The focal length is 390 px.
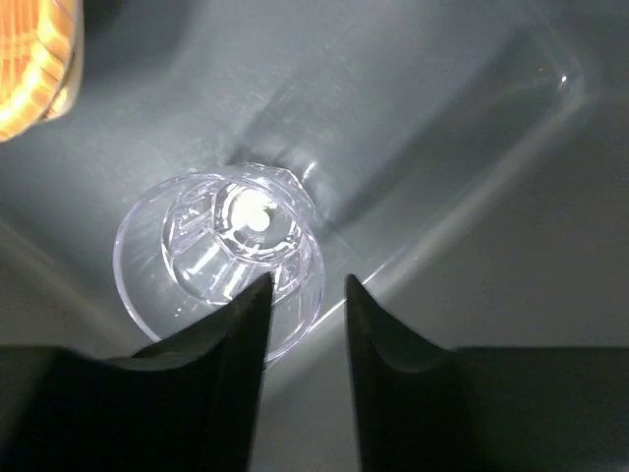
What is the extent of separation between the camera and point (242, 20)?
0.202m

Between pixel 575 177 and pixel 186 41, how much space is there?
0.702 feet

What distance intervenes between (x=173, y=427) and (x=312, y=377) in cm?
19.6

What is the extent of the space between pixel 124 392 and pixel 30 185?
249mm

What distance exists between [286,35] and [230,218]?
107mm

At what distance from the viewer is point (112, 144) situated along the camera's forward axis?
0.739ft

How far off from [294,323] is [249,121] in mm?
119

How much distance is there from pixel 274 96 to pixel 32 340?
200 millimetres

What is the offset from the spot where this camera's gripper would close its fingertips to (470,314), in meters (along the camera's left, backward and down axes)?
(-0.076, -0.033, 0.019)

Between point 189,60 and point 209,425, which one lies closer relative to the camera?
point 209,425

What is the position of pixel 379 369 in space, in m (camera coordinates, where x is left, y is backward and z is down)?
(-0.009, -0.064, 0.023)

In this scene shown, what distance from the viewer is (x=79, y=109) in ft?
0.721

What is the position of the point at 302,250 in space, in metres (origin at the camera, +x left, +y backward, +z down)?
(0.013, -0.234, 0.010)

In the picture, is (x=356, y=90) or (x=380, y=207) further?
(x=380, y=207)

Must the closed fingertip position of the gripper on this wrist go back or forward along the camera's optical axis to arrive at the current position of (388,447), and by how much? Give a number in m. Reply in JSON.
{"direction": "back", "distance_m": 0.083}

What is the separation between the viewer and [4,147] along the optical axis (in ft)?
0.747

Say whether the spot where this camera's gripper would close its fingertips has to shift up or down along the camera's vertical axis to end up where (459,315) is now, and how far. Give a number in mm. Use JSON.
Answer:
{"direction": "down", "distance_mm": 21}

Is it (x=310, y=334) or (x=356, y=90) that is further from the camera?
(x=310, y=334)

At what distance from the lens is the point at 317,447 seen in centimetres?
20.2

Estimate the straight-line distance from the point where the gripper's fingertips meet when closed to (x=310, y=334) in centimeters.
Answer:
12.2

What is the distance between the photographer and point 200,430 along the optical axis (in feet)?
0.225

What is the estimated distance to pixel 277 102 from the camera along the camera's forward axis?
215 mm

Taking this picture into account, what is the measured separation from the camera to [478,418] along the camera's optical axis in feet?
0.103

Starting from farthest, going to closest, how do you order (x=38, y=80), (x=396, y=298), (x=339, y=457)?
1. (x=396, y=298)
2. (x=339, y=457)
3. (x=38, y=80)

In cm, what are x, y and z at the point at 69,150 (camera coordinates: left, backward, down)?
(15.1, -22.7, -4.9)

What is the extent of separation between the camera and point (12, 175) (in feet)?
0.763

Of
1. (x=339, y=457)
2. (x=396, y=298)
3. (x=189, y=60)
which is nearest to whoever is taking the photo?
(x=339, y=457)
